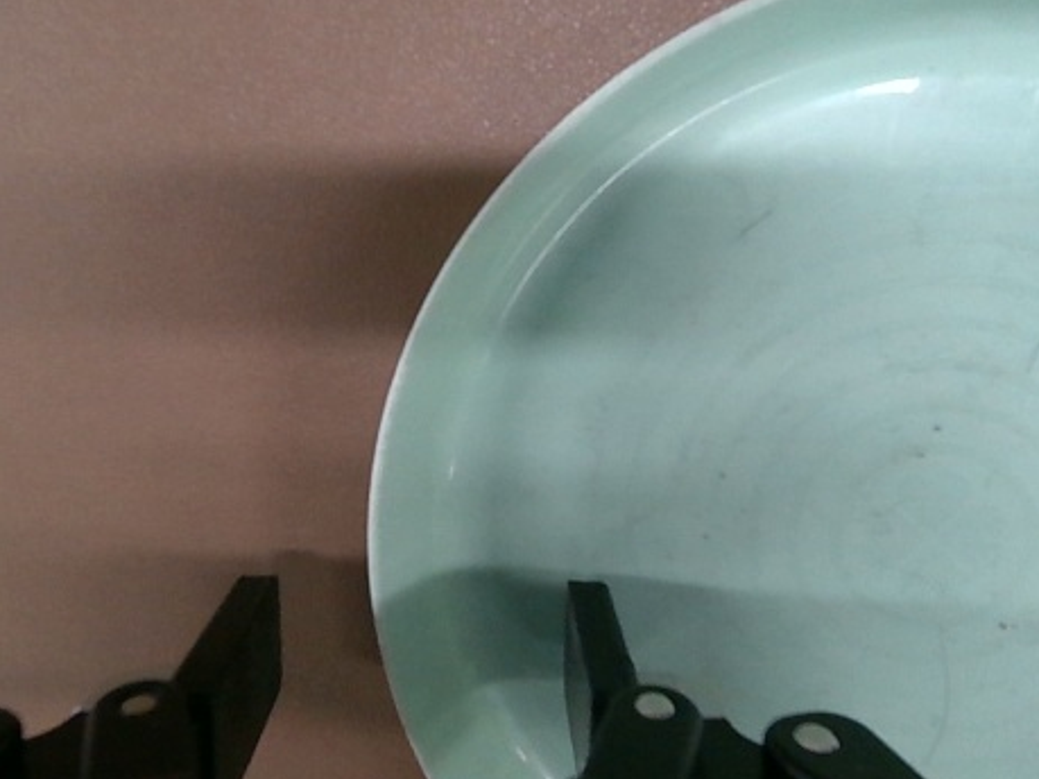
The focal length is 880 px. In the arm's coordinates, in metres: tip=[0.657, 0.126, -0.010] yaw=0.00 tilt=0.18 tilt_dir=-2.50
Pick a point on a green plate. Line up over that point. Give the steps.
Green plate: pixel (831, 422)
Spot straight below the gripper: (420, 627)
Error right in the picture ≈ 0.071 m
Error up in the picture ≈ 0.043 m
Picture right, in the arm's axes = (cos(yaw), sin(yaw)) = (cos(0.00), sin(0.00)) = (1.000, 0.000)
Picture up, in the arm's axes = (-sin(yaw), cos(yaw)) = (0.000, 1.000)
Move = error right × picture right + error up × picture up = 0.071 × (1.000, 0.000) + 0.043 × (0.000, 1.000) = (0.071, 0.043) m
Goal = tip + move = (0.657, 0.126) + (0.071, 0.043) = (0.728, 0.169) m
Distance to move = √(0.071² + 0.043²) = 0.083 m
Lined up before the move (within 0.02 m)? 0.083 ≥ 0.02, so no
